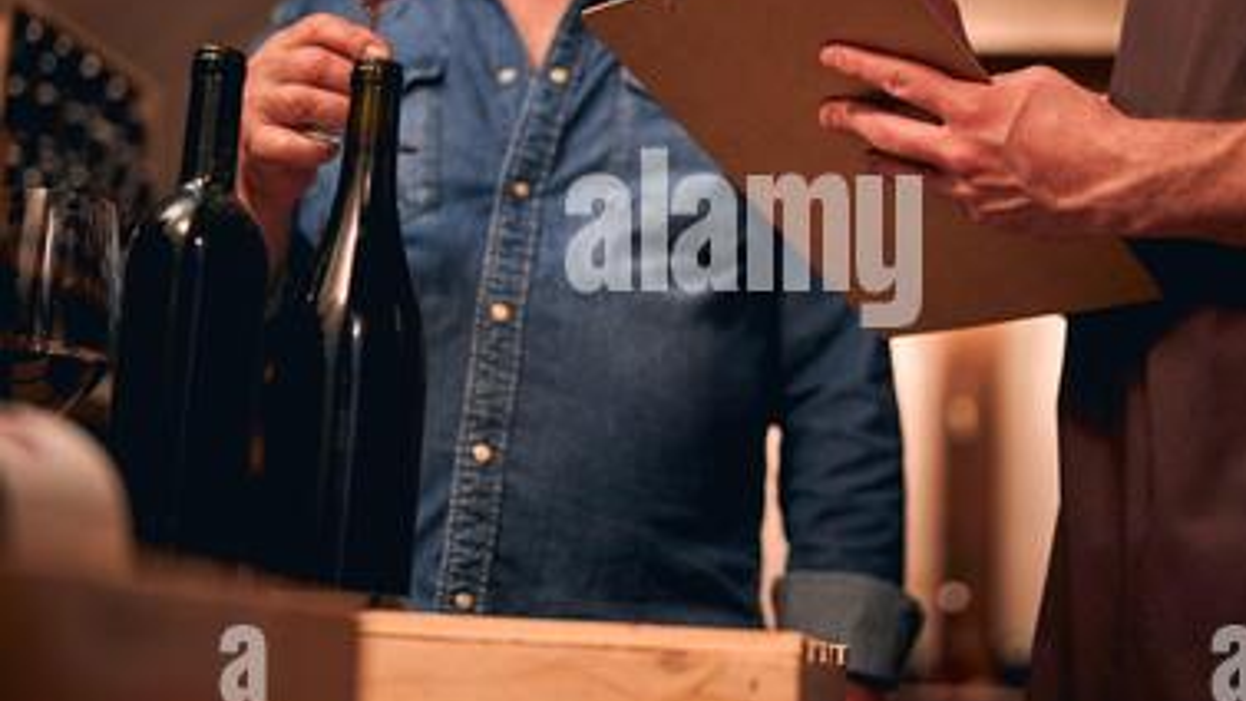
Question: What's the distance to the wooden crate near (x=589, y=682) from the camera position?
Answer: 1.33 metres.

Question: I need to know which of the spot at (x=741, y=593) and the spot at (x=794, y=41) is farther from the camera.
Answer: The spot at (x=741, y=593).

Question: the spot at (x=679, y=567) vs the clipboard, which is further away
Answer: The spot at (x=679, y=567).

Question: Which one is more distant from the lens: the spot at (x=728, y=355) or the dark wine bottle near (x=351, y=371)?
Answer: The spot at (x=728, y=355).

